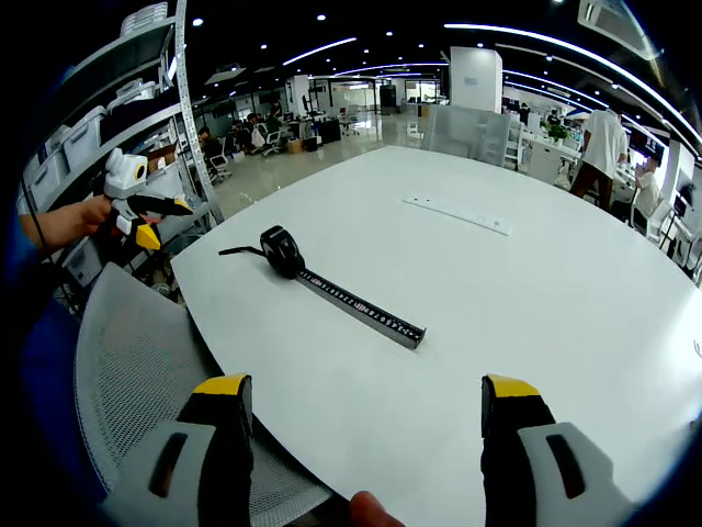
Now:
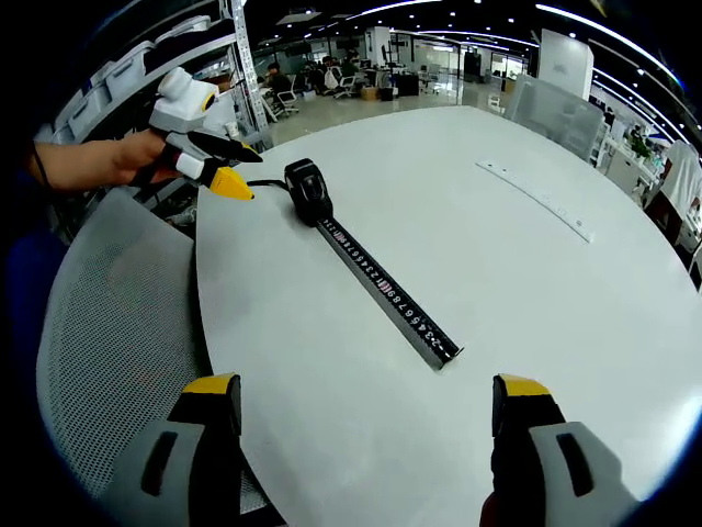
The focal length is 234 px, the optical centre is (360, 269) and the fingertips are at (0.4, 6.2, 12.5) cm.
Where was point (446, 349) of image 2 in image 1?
[415, 333]
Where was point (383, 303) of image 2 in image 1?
[362, 318]
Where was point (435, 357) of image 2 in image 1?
[409, 340]
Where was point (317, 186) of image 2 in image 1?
[291, 246]
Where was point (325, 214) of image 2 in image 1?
[299, 267]
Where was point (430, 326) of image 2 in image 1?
[399, 322]
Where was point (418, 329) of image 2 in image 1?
[392, 327]
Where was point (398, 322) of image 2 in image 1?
[377, 326]
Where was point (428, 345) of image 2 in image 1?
[402, 334]
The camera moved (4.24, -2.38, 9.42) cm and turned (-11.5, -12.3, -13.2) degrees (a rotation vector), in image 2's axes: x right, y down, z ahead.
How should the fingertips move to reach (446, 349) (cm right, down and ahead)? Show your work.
Match in image 1: (415, 333)
Lens distortion: small
Without the rotation = (415, 333) rotated by (11.5, 12.3, 13.2) degrees = (456, 304)
Disparity in y = 304 − 349 = -45 px
Pixels from centre = 304 − 269 = 35 px
Depth = (focal length × move down − pixels from centre × move ahead) ÷ disparity = (234 × (-2.38) − 35 × 9.42) ÷ (-45) = (-556.92 − 329.7) ÷ (-45) = -886.62 ÷ (-45) = 19.7 cm
Right of the camera ≈ 8.0 cm
Down from the camera ≈ 7.5 cm
From the fingertips = (right, down, depth) − fingertips = (8.0, 7.5, 19.7) − (0.4, 6.2, 12.5) = (7.6, 1.3, 7.2) cm
Would closing now pinch that exact spot? no
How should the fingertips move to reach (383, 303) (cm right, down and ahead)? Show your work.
Match in image 1: (362, 318)
Lens distortion: small
Without the rotation = (362, 318) rotated by (11.5, 12.3, 13.2) degrees = (406, 276)
Disparity in y = 276 − 303 = -27 px
Pixels from centre = 276 − 269 = 7 px
Depth = (focal length × move down − pixels from centre × move ahead) ÷ disparity = (234 × (-2.38) − 7 × 9.42) ÷ (-27) = (-556.92 − 65.94) ÷ (-27) = -622.86 ÷ (-27) = 23.1 cm
Right of the camera = (x − centre x) × depth ÷ focal length = (383 − 360) × 23.1 ÷ 234 = 2.3 cm
Down from the camera = (y − centre y) × depth ÷ focal length = (303 − 269) × 23.1 ÷ 234 = 3.4 cm
From the fingertips = (right, down, depth) − fingertips = (2.3, 3.4, 23.1) − (0.4, 6.2, 12.5) = (1.9, -2.8, 10.6) cm
Would closing now pinch that exact spot? no
